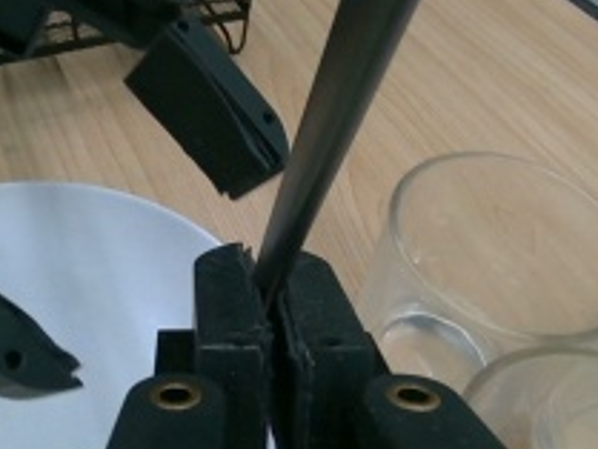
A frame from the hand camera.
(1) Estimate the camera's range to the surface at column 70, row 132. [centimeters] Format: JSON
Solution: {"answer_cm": 31.6}
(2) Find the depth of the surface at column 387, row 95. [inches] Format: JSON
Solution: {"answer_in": 15.0}
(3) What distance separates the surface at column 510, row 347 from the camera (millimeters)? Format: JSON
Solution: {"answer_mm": 173}
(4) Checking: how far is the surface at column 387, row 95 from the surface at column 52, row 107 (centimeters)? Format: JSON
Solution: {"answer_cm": 19.2}
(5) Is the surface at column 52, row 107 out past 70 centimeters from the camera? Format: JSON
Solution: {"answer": false}
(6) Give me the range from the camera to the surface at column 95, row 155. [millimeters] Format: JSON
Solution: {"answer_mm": 309}
